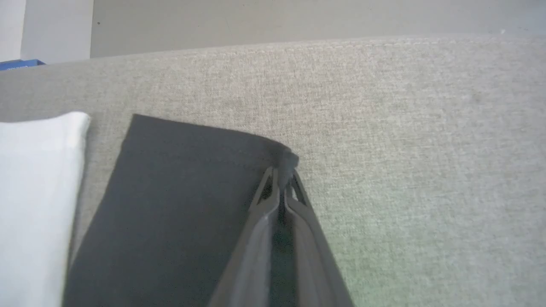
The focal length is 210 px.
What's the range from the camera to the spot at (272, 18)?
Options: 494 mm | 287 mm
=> 494 mm
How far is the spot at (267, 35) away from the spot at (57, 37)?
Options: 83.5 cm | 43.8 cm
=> 43.8 cm
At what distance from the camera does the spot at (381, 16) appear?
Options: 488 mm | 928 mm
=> 488 mm
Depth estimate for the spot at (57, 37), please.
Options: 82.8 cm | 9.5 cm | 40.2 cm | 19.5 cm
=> 40.2 cm
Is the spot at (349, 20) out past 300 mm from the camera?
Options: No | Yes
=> Yes
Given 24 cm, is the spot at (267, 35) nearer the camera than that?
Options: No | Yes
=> No
